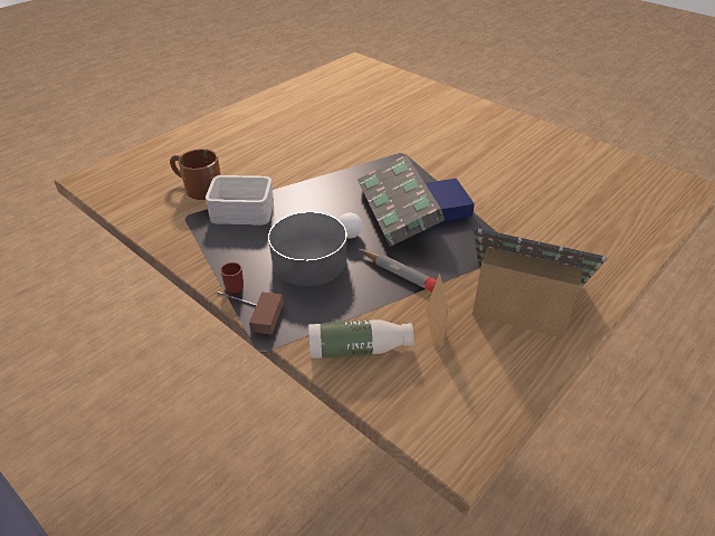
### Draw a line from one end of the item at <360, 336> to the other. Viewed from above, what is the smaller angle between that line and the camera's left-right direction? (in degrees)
5

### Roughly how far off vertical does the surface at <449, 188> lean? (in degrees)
90

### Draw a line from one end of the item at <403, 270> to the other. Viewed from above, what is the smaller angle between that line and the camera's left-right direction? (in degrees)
37

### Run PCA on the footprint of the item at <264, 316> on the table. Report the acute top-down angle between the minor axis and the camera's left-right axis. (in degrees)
9

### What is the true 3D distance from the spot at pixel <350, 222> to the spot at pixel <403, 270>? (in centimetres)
12.7

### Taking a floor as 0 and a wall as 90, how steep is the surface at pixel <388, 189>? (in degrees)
22

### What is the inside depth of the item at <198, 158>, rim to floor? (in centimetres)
6.1

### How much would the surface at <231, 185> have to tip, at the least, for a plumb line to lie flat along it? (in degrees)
0

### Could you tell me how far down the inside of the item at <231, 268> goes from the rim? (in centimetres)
3.5

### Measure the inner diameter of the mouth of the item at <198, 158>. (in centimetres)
6.3

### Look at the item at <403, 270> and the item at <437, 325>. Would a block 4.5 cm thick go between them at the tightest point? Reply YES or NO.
NO

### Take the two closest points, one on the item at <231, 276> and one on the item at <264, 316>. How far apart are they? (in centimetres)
4.1

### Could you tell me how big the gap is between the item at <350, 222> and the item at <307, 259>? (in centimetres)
1.0

